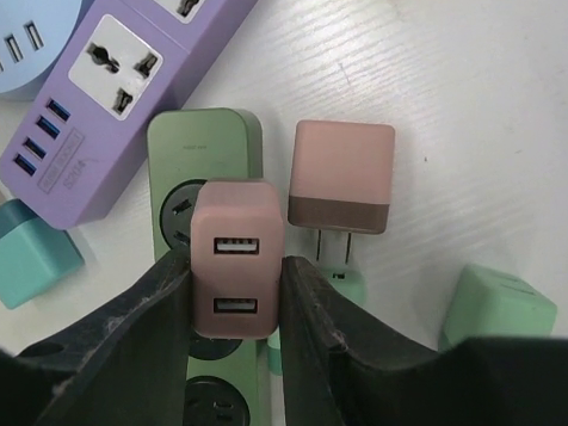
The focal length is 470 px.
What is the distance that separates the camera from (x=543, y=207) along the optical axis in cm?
21.0

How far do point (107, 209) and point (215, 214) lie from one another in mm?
128

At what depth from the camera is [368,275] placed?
0.736ft

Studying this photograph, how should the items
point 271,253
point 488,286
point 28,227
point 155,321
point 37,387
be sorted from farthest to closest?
point 28,227
point 488,286
point 271,253
point 155,321
point 37,387

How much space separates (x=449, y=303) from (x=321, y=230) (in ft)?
0.22

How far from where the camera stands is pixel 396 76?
0.21m

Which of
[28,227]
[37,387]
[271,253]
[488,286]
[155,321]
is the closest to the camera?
[37,387]

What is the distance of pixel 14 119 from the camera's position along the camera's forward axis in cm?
23.6

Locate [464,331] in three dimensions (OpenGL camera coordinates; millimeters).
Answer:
(72, -47, -194)

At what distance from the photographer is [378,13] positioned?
20.5 centimetres

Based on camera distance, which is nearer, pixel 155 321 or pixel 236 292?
pixel 155 321

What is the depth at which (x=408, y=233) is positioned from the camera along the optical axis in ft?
0.72

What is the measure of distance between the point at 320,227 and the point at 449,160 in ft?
0.21

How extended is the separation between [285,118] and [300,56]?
28 millimetres

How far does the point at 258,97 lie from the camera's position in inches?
8.58

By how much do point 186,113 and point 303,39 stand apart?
0.209ft

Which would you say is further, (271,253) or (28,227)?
(28,227)

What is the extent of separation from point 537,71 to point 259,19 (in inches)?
4.74

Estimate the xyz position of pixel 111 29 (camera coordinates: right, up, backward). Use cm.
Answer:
(-7.3, 7.8, -19.1)

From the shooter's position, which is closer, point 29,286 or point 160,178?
point 160,178

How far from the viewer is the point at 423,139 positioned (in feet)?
0.69

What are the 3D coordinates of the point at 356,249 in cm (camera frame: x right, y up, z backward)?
(3.3, -1.7, -22.3)

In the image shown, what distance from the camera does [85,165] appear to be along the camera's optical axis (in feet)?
0.67
